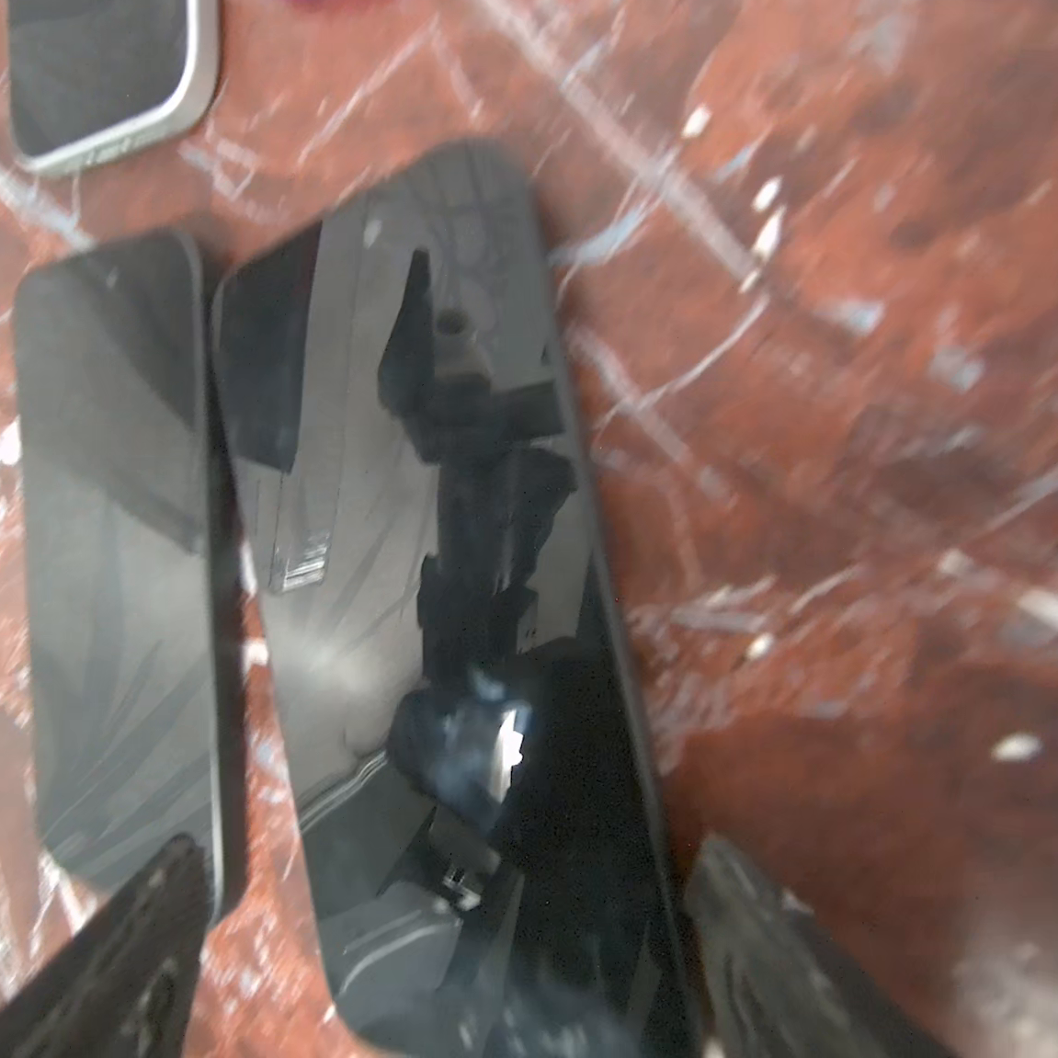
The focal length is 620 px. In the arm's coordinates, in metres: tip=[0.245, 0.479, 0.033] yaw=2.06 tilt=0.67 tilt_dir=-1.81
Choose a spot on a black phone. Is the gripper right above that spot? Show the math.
Black phone: pixel (449, 654)
Where the gripper would land: (477, 821)
Gap right in the picture ≈ -0.006 m
Gap up in the picture ≈ 0.027 m
Picture right, in the arm's axes = (cos(yaw), sin(yaw)) = (cos(2.06), sin(2.06)) = (-0.470, 0.883)
Picture up, in the arm's axes = (-sin(yaw), cos(yaw)) = (-0.883, -0.470)
Move = gap right × picture right + gap up × picture up = -0.006 × (-0.470, 0.883) + 0.027 × (-0.883, -0.470) = (-0.021, -0.018) m
Goal = tip + move = (0.245, 0.479) + (-0.021, -0.018) = (0.224, 0.461) m
Distance to move = √((-0.021)² + (-0.018)²) = 0.028 m
Lined up (within 0.02 m)? 0.028 ≥ 0.02, so no
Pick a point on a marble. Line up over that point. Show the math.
Marble: pixel (951, 312)
Where the gripper would land: (477, 821)
Gap right in the picture ≈ 0.064 m
Gap up in the picture ≈ 0.075 m
Picture right, in the arm's axes = (cos(yaw), sin(yaw)) = (cos(2.06), sin(2.06)) = (-0.470, 0.883)
Picture up, in the arm's axes = (-sin(yaw), cos(yaw)) = (-0.883, -0.470)
Move = gap right × picture right + gap up × picture up = 0.064 × (-0.470, 0.883) + 0.075 × (-0.883, -0.470) = (-0.096, 0.021) m
Goal = tip + move = (0.245, 0.479) + (-0.096, 0.021) = (0.149, 0.500) m
Distance to move = √((-0.096)² + 0.021²) = 0.098 m
Lined up before moving (within 0.02 m)? 0.098 ≥ 0.02, so no
